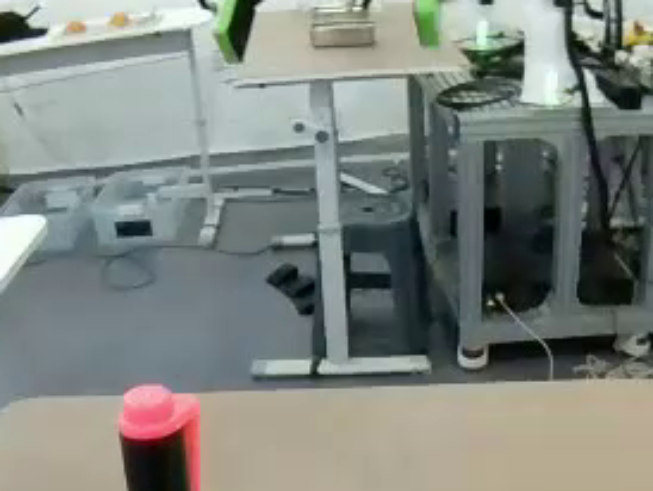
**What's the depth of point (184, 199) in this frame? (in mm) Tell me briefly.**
The depth of point (184, 199) is 3687 mm.

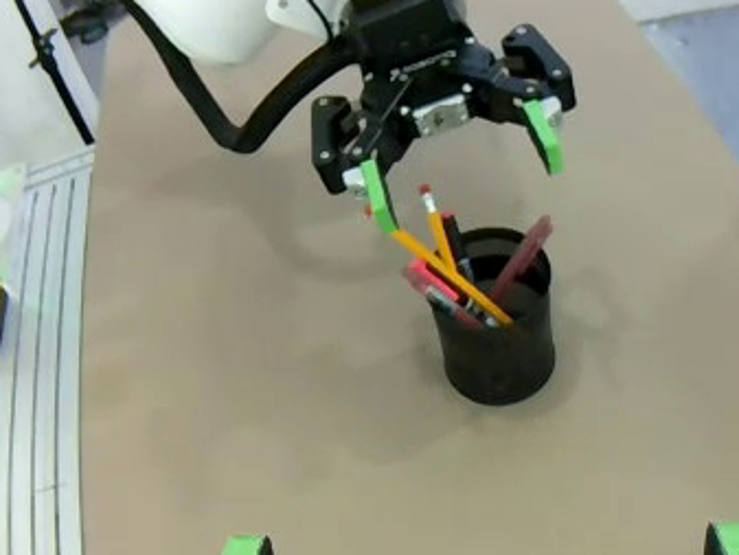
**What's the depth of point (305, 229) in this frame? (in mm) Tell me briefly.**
The depth of point (305, 229) is 705 mm.

